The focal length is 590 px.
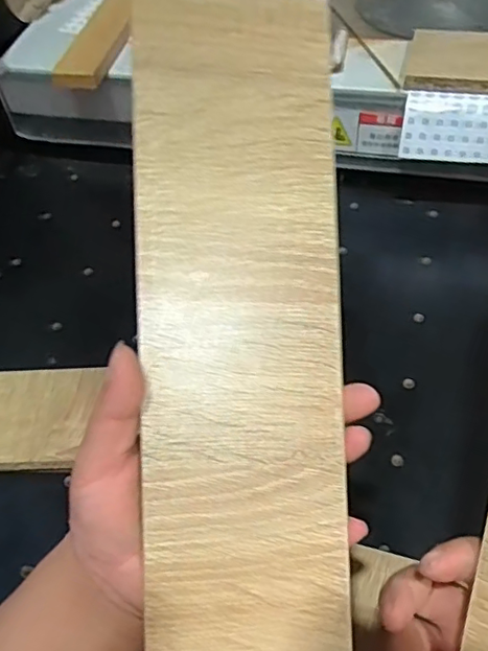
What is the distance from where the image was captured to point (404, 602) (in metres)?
0.25

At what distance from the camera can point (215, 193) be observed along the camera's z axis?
277 millimetres

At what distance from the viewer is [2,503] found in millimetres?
456

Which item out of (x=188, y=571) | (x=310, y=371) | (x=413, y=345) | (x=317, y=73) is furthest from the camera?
(x=413, y=345)

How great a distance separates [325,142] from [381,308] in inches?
11.12

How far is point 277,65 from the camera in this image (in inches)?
11.57

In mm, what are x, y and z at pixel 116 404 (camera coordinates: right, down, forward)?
(-52, 33, 240)

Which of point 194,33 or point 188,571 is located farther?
point 194,33

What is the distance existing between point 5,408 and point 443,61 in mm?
510

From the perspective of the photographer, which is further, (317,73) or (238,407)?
(317,73)

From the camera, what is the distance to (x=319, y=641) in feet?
0.80

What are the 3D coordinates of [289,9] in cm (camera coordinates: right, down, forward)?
(2.1, -14.2, 29.9)

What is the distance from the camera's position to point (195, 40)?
284mm

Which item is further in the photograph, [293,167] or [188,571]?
[293,167]

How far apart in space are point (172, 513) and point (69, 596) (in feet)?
0.21

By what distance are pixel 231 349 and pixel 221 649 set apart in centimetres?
12.9

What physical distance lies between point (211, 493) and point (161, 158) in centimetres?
14.8

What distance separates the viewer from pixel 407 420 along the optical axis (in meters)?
0.48

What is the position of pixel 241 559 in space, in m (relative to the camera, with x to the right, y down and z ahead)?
(-0.001, 0.102, 0.245)

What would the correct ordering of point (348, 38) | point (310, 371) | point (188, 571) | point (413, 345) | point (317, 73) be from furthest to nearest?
point (348, 38) > point (413, 345) > point (317, 73) > point (310, 371) > point (188, 571)

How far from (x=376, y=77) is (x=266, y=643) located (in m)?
0.54

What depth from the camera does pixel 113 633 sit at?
0.823 feet

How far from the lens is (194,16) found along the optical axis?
0.933ft
